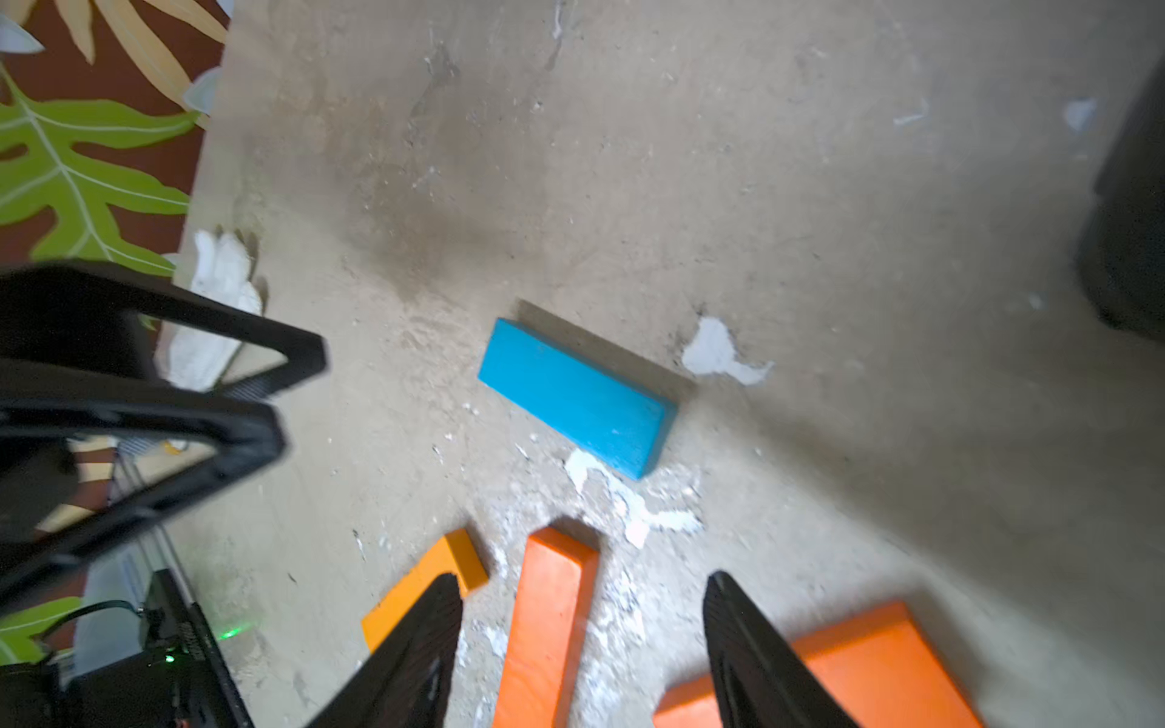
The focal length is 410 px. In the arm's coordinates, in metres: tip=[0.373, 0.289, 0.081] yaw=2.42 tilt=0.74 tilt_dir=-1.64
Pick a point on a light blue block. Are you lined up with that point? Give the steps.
Light blue block: at (612, 418)
Where the gripper would land if it went straight down: (673, 522)
Gap right in the image ≈ -0.019 m
Gap up in the image ≈ 0.037 m
Image right, in the arm's axes = (cos(yaw), sin(yaw)) = (cos(2.42), sin(2.42)) = (-0.751, 0.661)
Image up, in the arm's axes = (-sin(yaw), cos(yaw)) = (-0.661, -0.751)
Move = gap right · image right + gap up · image up = -0.019 · (-0.751, 0.661) + 0.037 · (-0.661, -0.751) = (-0.010, -0.040) m
Goal = tip + move = (0.373, 0.289) + (-0.010, -0.040) = (0.363, 0.249) m
Distance to move = √((-0.010)² + (-0.040)²) = 0.041 m
Lined up (within 0.02 m)? 0.041 ≥ 0.02, so no
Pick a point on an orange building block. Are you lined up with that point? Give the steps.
Orange building block: at (871, 658)
Where the gripper would land if it went straight down: (673, 522)
Gap right in the image ≈ 0.060 m
Gap up in the image ≈ -0.024 m
Image right, in the arm's axes = (cos(yaw), sin(yaw)) = (cos(2.42), sin(2.42)) = (-0.751, 0.661)
Image up, in the arm's axes = (-sin(yaw), cos(yaw)) = (-0.661, -0.751)
Move = gap right · image right + gap up · image up = 0.060 · (-0.751, 0.661) + (-0.024) · (-0.661, -0.751) = (-0.029, 0.058) m
Goal = tip + move = (0.373, 0.289) + (-0.029, 0.058) = (0.344, 0.347) m
Distance to move = √((-0.029)² + 0.058²) = 0.065 m
Lined up (within 0.02 m)? 0.065 ≥ 0.02, so no
